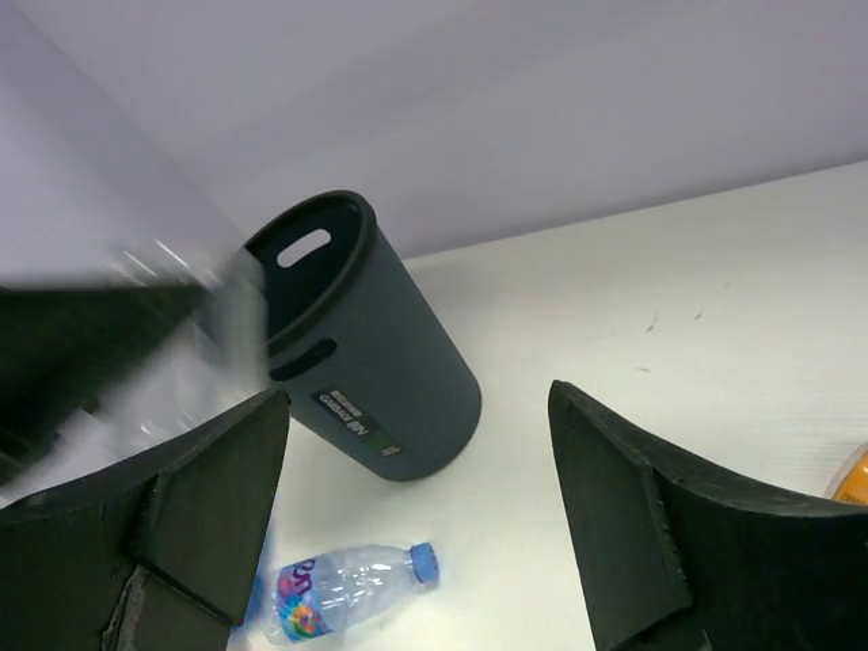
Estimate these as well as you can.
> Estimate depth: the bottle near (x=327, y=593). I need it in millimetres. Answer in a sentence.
In camera coordinates, the bottle near (x=327, y=593) has a depth of 460 mm.
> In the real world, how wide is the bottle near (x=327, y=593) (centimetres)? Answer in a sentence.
The bottle near (x=327, y=593) measures 6.8 cm across.
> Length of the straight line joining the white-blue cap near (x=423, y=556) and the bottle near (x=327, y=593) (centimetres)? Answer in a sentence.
distance from the white-blue cap near (x=423, y=556) to the bottle near (x=327, y=593) is roughly 8.9 cm
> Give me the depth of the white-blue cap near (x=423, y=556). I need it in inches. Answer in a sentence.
The z-distance from the camera to the white-blue cap near (x=423, y=556) is 18.3 in.
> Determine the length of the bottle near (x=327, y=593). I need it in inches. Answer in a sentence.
Measured end to end, the bottle near (x=327, y=593) is approximately 5.9 in.
